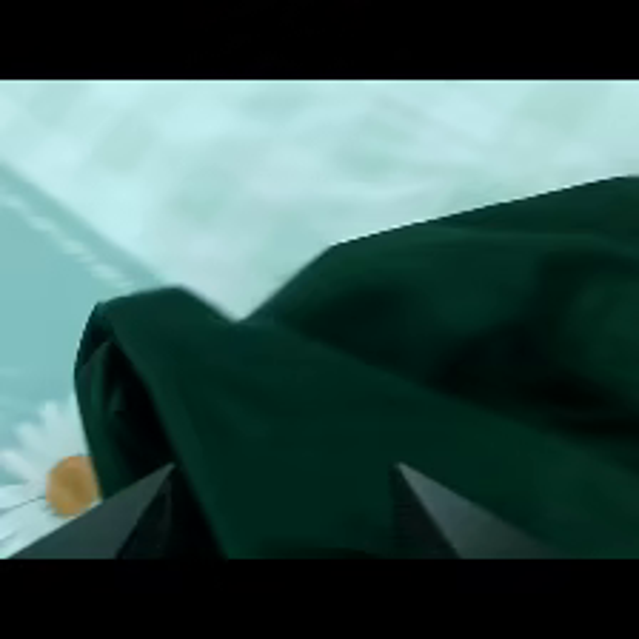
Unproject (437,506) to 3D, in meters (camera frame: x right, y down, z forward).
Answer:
(0.039, 0.037, 0.161)

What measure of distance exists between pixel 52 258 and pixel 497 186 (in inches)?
11.53

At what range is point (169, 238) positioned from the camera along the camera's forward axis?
428mm

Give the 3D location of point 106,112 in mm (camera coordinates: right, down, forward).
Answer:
(-121, -172, 465)

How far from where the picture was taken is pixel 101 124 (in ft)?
1.525

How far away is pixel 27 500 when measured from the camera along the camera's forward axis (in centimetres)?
41.5

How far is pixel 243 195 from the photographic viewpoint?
1.374ft

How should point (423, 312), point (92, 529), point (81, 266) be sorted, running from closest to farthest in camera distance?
point (92, 529) < point (423, 312) < point (81, 266)

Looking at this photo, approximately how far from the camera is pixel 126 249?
0.436 meters

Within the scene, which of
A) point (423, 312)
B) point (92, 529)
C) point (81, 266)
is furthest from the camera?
point (81, 266)

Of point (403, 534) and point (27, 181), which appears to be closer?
point (403, 534)

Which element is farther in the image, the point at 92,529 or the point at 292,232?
the point at 292,232

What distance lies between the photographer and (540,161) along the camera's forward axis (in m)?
0.367

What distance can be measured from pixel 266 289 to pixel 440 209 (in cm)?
11.2

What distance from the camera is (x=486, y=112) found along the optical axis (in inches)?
15.07

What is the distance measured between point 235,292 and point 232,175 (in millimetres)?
80

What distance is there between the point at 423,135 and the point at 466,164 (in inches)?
1.27

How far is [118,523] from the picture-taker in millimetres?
149

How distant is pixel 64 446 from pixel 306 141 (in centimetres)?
24.7

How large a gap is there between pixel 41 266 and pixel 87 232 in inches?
1.59

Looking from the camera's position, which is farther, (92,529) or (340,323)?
(340,323)

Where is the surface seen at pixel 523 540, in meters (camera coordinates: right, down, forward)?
(0.053, 0.040, 0.140)

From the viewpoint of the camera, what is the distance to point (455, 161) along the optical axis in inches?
15.04
